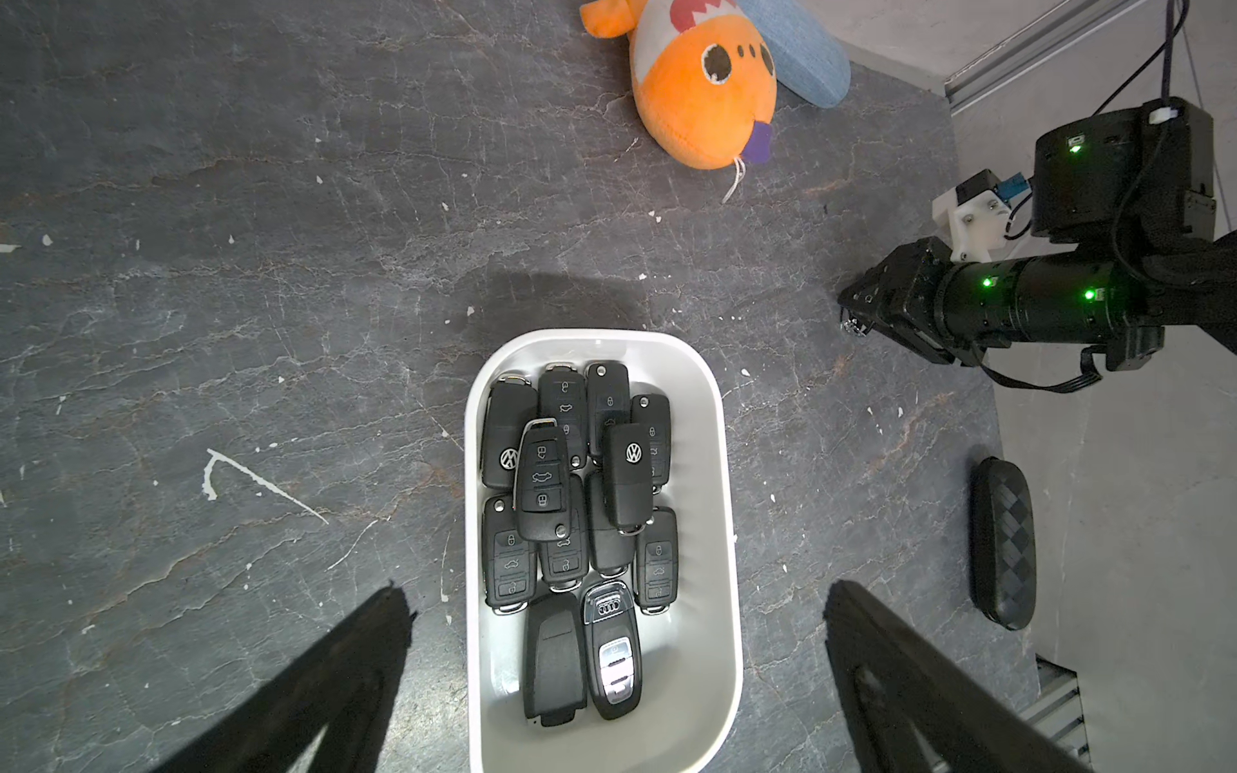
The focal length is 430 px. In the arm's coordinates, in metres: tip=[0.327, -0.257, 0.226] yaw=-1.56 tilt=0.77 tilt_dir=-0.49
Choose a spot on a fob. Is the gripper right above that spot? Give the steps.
Fob: at (612, 637)
Where the gripper would land: (487, 514)
Gap right in the picture ≈ 0.086 m
Gap up in the picture ≈ -0.079 m
Picture right, in the arm's axes = (cos(yaw), sin(yaw)) = (cos(-1.56), sin(-1.56)) = (0.011, -1.000)
Picture up, in the arm's axes = (-sin(yaw), cos(yaw)) = (1.000, 0.011)
Move = gap right × picture right + gap up × picture up = 0.086 × (0.011, -1.000) + (-0.079) × (1.000, 0.011) = (-0.078, -0.087) m
Goal = tip + move = (0.327, -0.257) + (-0.078, -0.087) = (0.249, -0.344) m
Distance to move = √((-0.078)² + (-0.087)²) = 0.117 m
Lined up (within 0.02 m)? 0.117 ≥ 0.02, so no
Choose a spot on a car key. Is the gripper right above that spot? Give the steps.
Car key: at (509, 556)
Where the gripper would land: (487, 514)
Gap right in the picture ≈ 0.015 m
Gap up in the picture ≈ -0.024 m
Picture right, in the arm's axes = (cos(yaw), sin(yaw)) = (cos(-1.56), sin(-1.56)) = (0.011, -1.000)
Picture up, in the arm's axes = (-sin(yaw), cos(yaw)) = (1.000, 0.011)
Move = gap right × picture right + gap up × picture up = 0.015 × (0.011, -1.000) + (-0.024) × (1.000, 0.011) = (-0.024, -0.015) m
Goal = tip + move = (0.327, -0.257) + (-0.024, -0.015) = (0.303, -0.272) m
Distance to move = √((-0.024)² + (-0.015)²) = 0.028 m
Lined up (within 0.02 m)? 0.028 ≥ 0.02, so no
